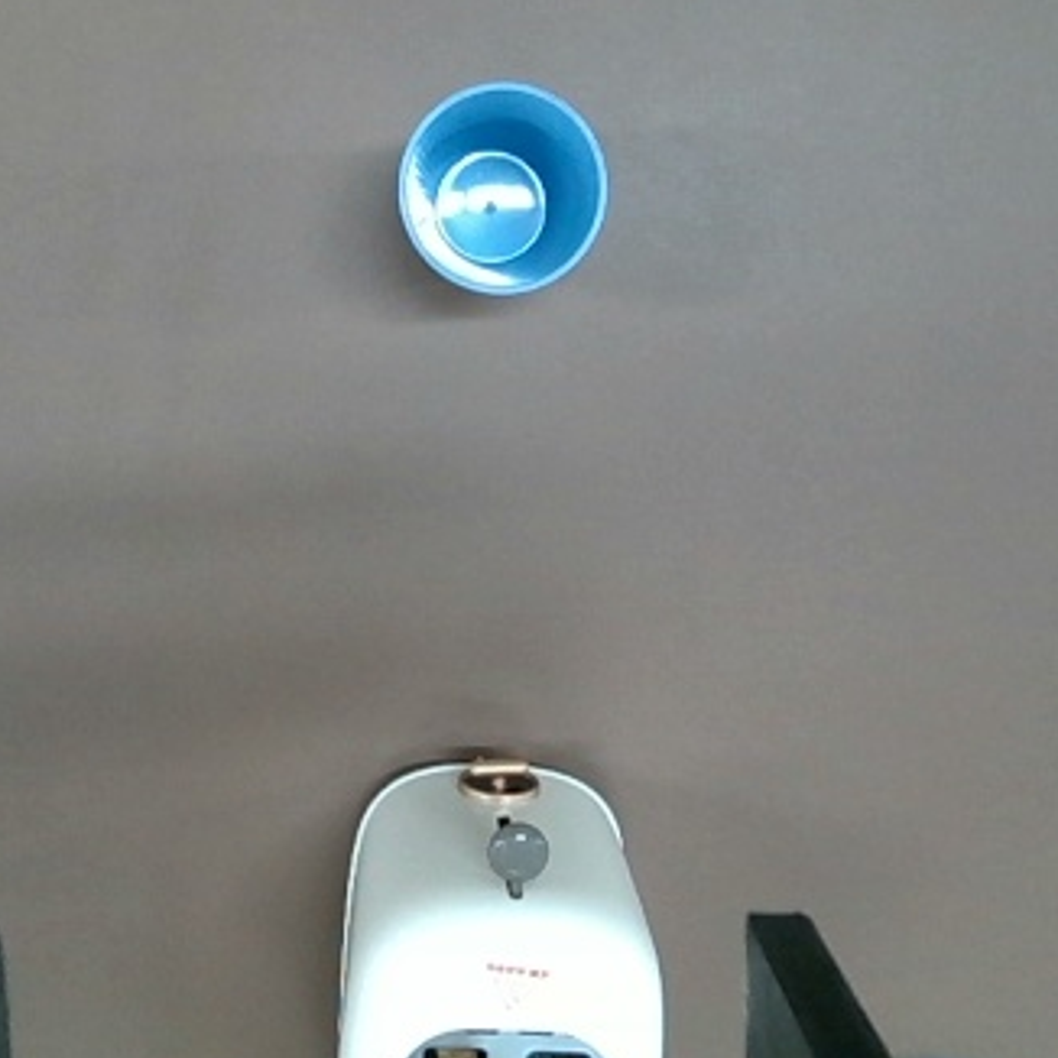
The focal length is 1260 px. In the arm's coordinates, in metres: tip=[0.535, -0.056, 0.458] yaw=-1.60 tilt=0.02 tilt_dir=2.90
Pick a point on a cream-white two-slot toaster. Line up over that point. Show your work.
Cream-white two-slot toaster: pixel (501, 1014)
Going straight down, the gripper lands at: (431, 479)
Gap right in the picture ≈ 0.027 m
Gap up in the picture ≈ -0.190 m
Picture right, in the arm's axes = (cos(yaw), sin(yaw)) = (cos(-1.60), sin(-1.60)) = (-0.029, -1.000)
Picture up, in the arm's axes = (-sin(yaw), cos(yaw)) = (1.000, -0.029)
Move = gap right × picture right + gap up × picture up = 0.027 × (-0.029, -1.000) + (-0.190) × (1.000, -0.029) = (-0.191, -0.021) m
New position = tip + move = (0.535, -0.056) + (-0.191, -0.021) = (0.344, -0.077) m
Distance to move = √((-0.191)² + (-0.021)²) = 0.192 m
Lined up before moving (within 0.02 m)? 0.192 ≥ 0.02, so no
